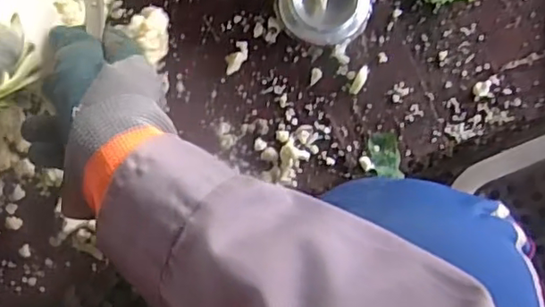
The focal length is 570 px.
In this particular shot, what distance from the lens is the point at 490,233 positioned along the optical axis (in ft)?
1.097

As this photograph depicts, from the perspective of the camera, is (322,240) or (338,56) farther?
(338,56)

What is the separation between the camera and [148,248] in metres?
0.284

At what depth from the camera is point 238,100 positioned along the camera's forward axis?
1.458 ft

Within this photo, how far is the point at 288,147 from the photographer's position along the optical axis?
0.432 m

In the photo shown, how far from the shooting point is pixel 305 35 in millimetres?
442

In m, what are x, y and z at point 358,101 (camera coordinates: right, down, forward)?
(0.060, -0.037, 0.447)

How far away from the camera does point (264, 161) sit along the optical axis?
438 millimetres

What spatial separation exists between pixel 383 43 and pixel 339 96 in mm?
50

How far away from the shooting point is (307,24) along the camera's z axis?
1.438 feet

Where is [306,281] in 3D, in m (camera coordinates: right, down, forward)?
(0.014, 0.058, 0.263)

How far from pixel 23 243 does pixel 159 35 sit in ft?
0.638

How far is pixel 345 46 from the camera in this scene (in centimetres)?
44.8

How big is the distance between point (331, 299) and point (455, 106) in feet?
0.777

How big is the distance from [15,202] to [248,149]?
19.1 cm

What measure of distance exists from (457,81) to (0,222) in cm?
36.7

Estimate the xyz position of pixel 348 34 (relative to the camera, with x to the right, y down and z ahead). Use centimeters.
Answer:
(5.2, -8.6, 44.3)

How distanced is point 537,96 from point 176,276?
306mm

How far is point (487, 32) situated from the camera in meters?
0.456
